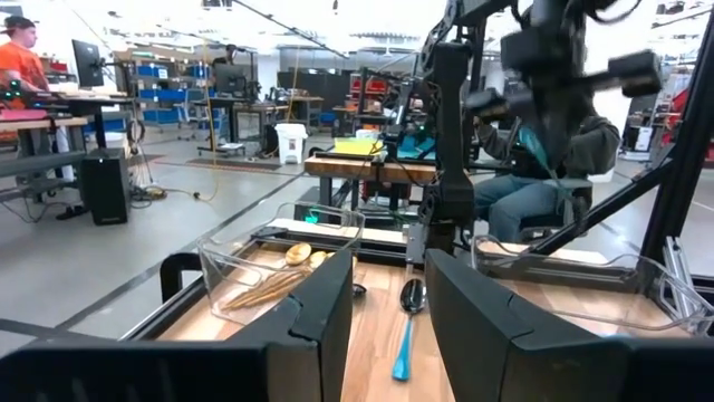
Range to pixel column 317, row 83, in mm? 5420
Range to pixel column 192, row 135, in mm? 5991
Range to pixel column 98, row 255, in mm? 2493
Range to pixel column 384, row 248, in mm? 741
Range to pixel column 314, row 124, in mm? 5610
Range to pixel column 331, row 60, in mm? 5404
